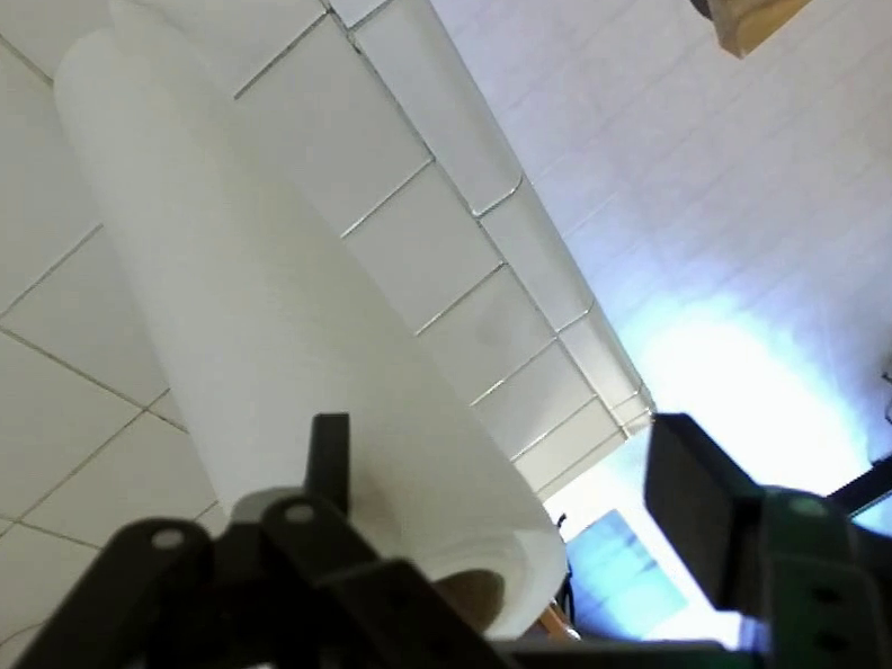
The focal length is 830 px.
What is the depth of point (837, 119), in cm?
210.9
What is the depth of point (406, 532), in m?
0.161
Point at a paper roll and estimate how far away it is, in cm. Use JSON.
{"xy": [282, 338], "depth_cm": 19.8}
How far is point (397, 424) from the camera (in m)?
0.180
